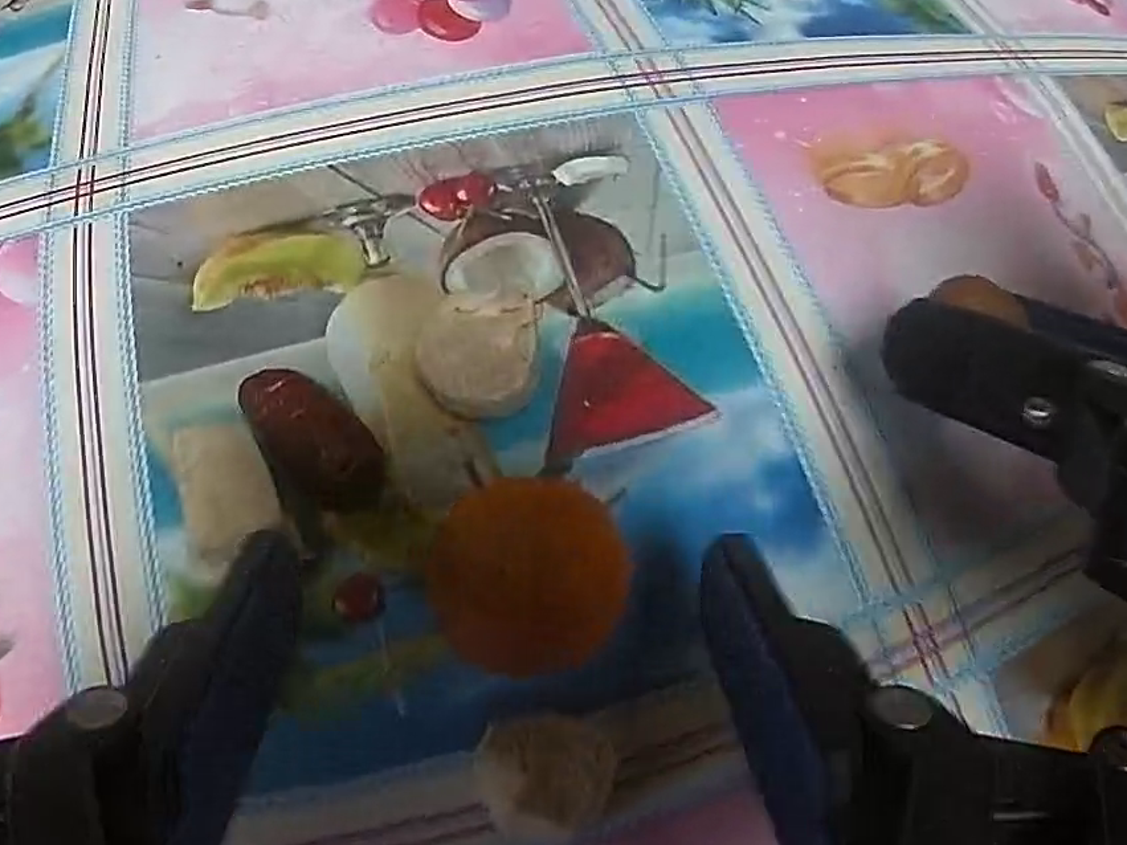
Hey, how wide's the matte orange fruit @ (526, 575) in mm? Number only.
30

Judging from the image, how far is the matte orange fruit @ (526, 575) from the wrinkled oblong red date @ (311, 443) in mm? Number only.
52

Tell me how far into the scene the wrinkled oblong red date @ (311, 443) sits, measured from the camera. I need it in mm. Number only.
146

